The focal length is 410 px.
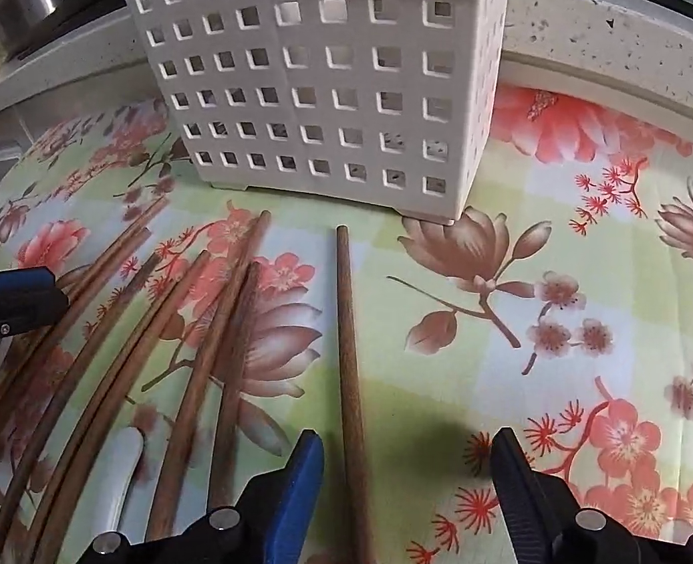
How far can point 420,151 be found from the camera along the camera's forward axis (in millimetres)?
147

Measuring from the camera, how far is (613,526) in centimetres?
5.6

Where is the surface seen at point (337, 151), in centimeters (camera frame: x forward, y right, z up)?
(16.4, -0.5, 5.3)

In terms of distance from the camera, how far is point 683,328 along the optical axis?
12.8 centimetres

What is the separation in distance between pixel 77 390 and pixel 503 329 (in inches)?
7.15

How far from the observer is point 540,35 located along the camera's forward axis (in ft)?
0.497

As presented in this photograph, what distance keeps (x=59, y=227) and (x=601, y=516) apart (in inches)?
12.50

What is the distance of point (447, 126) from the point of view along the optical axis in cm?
13.4

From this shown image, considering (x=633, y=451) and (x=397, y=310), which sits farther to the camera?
(x=397, y=310)

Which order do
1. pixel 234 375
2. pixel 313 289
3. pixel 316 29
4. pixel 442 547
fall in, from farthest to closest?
1. pixel 313 289
2. pixel 234 375
3. pixel 316 29
4. pixel 442 547

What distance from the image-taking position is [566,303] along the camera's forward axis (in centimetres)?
14.4

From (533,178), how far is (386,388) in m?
0.133

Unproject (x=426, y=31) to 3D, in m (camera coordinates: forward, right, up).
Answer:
(0.108, 0.021, 0.077)

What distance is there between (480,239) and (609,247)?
0.061m

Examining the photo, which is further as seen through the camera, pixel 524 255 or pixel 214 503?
pixel 524 255

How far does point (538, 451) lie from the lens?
0.368 ft

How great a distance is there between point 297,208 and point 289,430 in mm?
106

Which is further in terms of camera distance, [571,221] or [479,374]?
[571,221]

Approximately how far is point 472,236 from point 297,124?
0.285 ft

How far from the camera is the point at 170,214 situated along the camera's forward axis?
0.212m

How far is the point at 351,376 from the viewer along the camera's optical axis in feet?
0.447

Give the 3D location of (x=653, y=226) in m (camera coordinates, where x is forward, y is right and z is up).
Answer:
(0.164, 0.151, 0.034)

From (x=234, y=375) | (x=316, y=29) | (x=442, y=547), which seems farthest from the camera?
(x=234, y=375)
